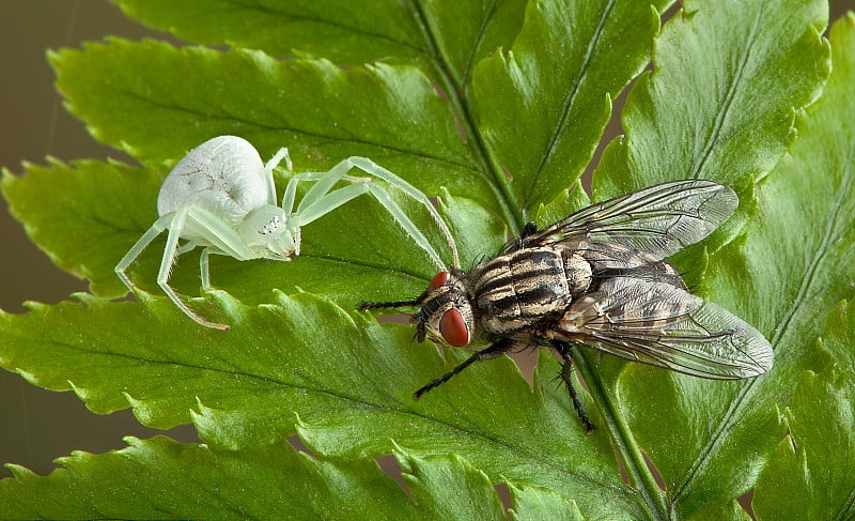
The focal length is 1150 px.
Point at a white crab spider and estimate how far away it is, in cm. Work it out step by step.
Position in the image: (250, 210)
Endpoints: (122, 258), (423, 194)
Size in pixels = sqrt((423 - 122)^2 + (258 - 194)^2) = 308 px
Physical size ≈ 1.2 cm
Distance from the camera = focal length * physical size / size in pixels = 1150 * 1.2 / 308 = 4.5 cm
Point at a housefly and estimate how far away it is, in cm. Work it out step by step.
Position in the image: (597, 292)
Endpoints: (360, 308), (748, 324)
Size in pixels = sqrt((748 - 360)^2 + (324 - 308)^2) = 388 px
Physical size ≈ 1.4 cm
Distance from the camera = focal length * physical size / size in pixels = 1150 * 1.4 / 388 = 4.1 cm
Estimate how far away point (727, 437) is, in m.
0.037
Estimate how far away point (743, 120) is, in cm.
3.9
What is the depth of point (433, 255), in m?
0.040
